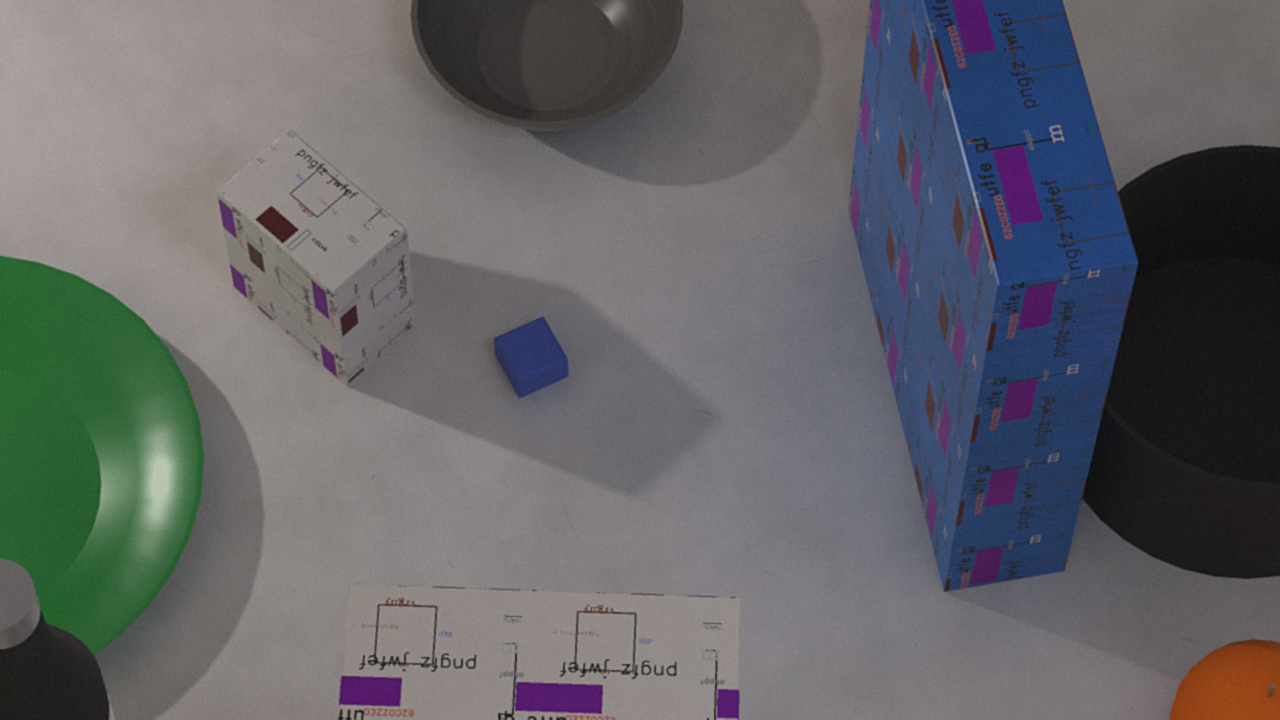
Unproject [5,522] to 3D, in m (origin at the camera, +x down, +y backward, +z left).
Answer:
(0.072, -1.732, 0.282)

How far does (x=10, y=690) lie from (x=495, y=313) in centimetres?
36.5

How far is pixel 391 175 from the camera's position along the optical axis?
1.822 m

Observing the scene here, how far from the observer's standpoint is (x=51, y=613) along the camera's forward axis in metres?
1.706

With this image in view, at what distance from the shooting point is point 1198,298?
5.868 feet

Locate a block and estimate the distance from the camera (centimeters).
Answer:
(531,357), 175.5 centimeters

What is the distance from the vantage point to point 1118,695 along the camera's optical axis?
1.700 metres

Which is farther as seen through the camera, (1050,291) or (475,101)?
(475,101)

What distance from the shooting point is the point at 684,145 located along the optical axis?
1.831m

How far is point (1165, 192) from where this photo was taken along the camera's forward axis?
1735 mm

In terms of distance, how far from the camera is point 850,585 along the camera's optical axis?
1.724 m

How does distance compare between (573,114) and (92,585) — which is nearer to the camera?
(92,585)

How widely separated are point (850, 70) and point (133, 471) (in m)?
0.393

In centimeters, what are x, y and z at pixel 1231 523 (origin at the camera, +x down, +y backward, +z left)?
(7.0, -167.5, -25.5)

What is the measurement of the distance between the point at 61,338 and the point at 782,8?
38.1 cm

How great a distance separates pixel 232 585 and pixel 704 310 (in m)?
0.252

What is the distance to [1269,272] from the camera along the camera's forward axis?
1795 mm

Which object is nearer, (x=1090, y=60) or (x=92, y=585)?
(x=92, y=585)
